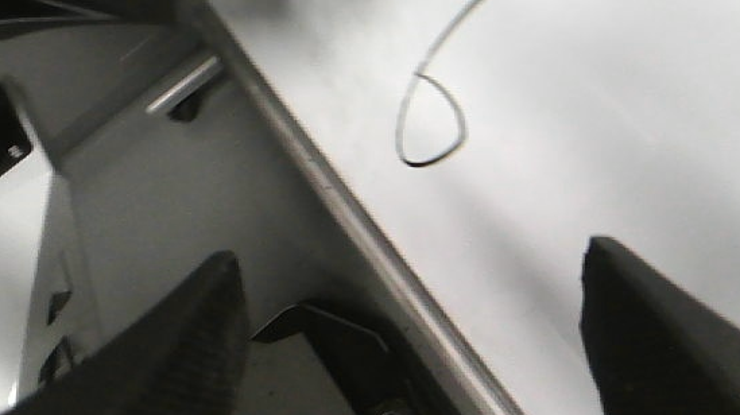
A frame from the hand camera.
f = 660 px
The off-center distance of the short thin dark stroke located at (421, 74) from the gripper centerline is 0.5 centimetres right.
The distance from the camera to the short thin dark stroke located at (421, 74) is 27.1 centimetres.
